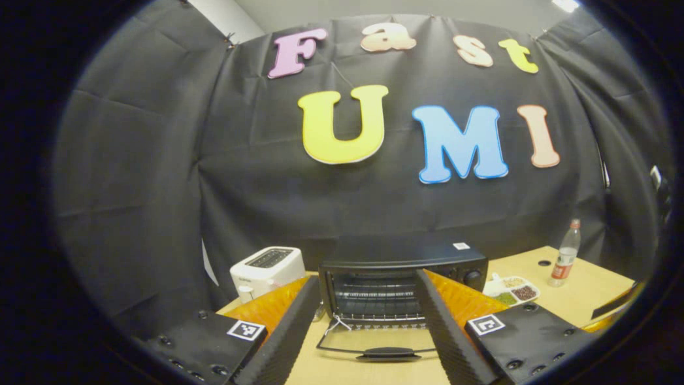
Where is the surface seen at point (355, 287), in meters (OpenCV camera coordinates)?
(0.030, 0.292, 0.510)

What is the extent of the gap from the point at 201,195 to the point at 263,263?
1.786 ft

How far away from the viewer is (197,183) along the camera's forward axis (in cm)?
76.1

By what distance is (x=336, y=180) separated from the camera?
0.73m

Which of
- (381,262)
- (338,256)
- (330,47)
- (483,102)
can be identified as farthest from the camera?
(330,47)

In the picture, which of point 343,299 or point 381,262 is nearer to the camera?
point 381,262

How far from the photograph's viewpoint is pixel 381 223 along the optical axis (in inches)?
27.65

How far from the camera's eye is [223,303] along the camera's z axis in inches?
30.77

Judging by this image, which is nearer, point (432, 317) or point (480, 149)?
point (432, 317)

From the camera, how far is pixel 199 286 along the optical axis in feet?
2.12

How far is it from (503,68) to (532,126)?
14.26 inches

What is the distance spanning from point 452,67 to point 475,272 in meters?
0.89

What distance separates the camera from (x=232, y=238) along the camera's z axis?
2.643 feet

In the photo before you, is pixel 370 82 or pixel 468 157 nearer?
pixel 468 157

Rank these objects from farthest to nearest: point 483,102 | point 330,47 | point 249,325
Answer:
point 330,47, point 483,102, point 249,325

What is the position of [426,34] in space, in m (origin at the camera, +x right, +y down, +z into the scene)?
(0.392, -0.877, 0.675)

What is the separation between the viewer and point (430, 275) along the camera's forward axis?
0.13 meters

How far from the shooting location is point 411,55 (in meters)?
0.69

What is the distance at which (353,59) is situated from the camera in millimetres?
748

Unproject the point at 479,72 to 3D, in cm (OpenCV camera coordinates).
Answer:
(59.5, -60.1, 62.6)

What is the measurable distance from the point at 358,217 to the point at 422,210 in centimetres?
22.3

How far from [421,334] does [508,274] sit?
0.38 m

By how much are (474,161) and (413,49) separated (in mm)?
633
